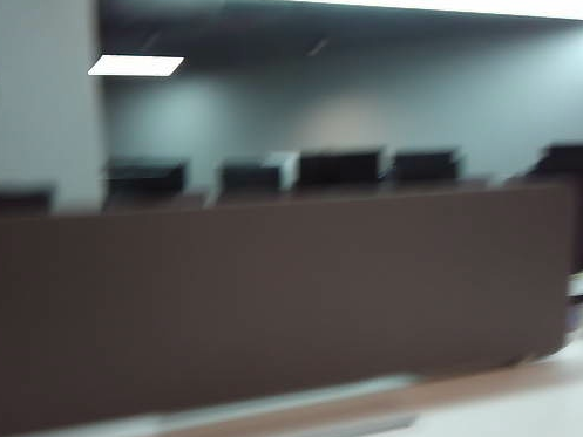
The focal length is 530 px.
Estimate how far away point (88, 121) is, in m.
2.370
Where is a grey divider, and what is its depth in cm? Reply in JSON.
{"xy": [36, 323], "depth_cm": 76.0}
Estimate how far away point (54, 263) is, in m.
0.751
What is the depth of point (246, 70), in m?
4.651
